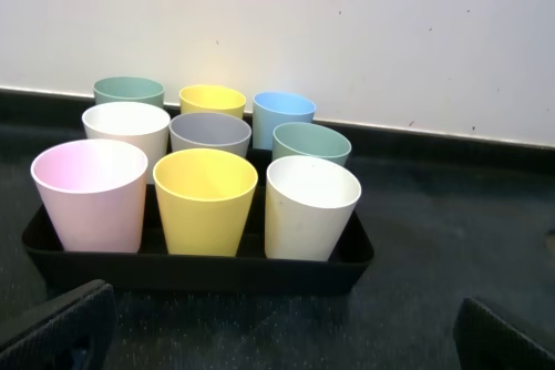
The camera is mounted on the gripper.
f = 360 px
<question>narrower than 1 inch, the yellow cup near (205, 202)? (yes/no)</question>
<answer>no</answer>
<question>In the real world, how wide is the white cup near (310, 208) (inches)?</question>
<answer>~2.7 inches</answer>
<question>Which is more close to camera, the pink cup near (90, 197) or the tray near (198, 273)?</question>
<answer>the pink cup</answer>
